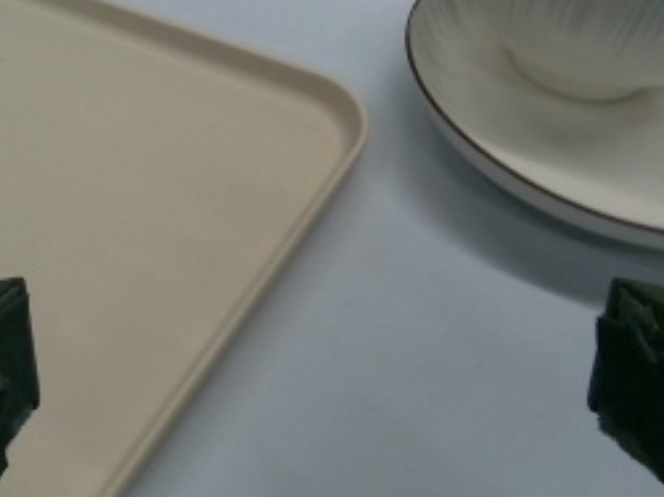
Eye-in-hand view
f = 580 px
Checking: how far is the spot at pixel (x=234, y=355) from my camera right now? Somewhere near 17.9 cm.
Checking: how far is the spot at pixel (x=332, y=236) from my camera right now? Somewhere near 21.0 cm.
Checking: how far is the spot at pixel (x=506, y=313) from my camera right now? Somewhere near 19.6 cm.
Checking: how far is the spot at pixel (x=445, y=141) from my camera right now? Somewhere near 24.5 cm.
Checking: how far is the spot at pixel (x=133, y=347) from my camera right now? Somewhere near 17.2 cm.
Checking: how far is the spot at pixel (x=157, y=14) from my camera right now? Somewhere near 28.9 cm.
